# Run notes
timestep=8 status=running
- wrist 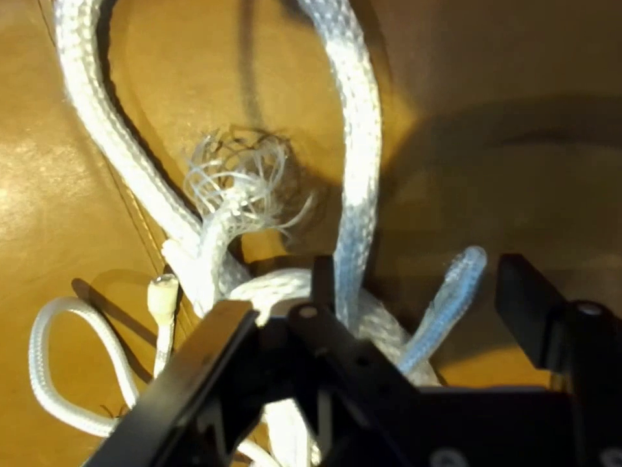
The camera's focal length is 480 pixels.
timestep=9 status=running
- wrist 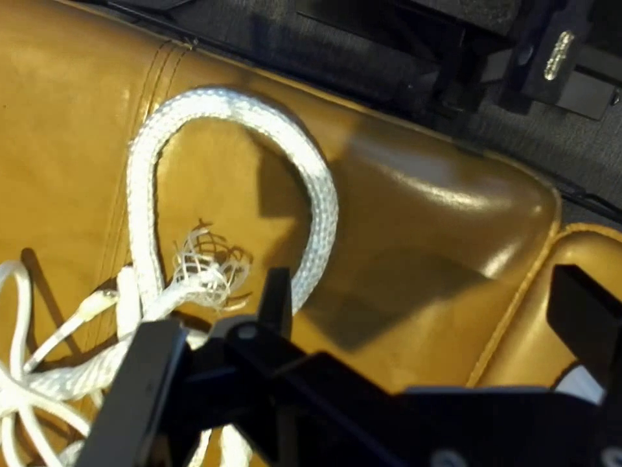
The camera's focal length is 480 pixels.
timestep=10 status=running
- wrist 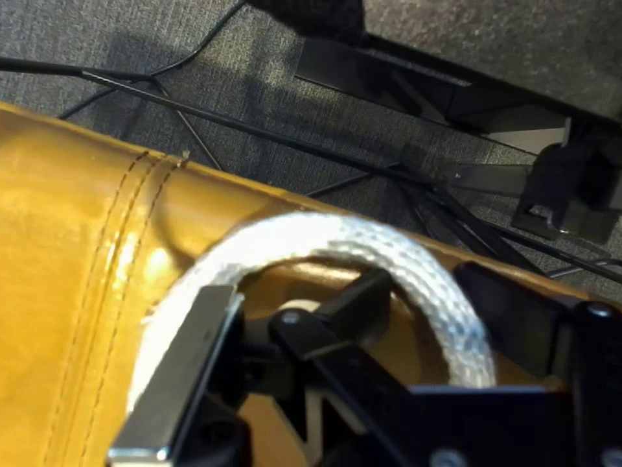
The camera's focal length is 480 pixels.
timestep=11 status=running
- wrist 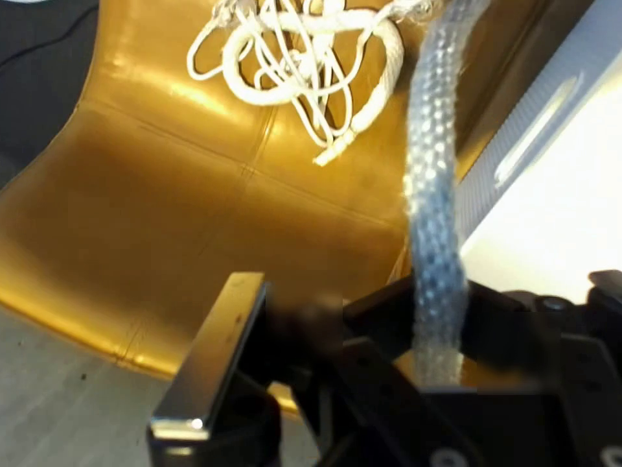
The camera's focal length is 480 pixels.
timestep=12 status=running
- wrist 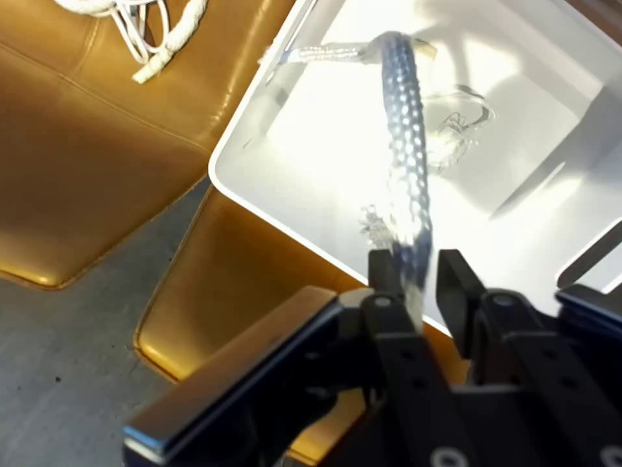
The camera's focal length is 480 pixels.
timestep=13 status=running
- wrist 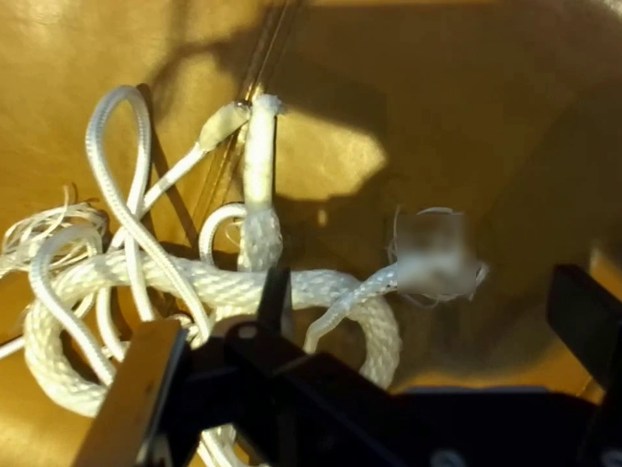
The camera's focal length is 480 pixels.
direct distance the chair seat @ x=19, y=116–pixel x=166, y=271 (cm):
10.9
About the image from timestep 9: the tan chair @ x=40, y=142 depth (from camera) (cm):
26.5
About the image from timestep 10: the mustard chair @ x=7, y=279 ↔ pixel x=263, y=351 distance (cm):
10.2
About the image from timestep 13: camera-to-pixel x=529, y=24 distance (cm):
21.0
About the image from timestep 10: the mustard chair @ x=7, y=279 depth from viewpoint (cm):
16.0
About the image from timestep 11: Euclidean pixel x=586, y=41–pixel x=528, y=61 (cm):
8.1
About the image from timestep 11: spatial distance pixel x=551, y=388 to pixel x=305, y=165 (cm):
50.2
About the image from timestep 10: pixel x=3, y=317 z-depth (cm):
16.2
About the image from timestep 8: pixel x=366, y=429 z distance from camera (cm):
8.1
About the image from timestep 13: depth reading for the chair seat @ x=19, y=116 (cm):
24.4
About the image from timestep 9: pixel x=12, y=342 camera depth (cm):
28.7
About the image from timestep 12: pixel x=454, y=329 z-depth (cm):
12.2
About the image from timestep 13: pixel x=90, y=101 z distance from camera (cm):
24.0
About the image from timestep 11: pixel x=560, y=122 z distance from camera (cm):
33.9
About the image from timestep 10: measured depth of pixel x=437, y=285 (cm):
14.4
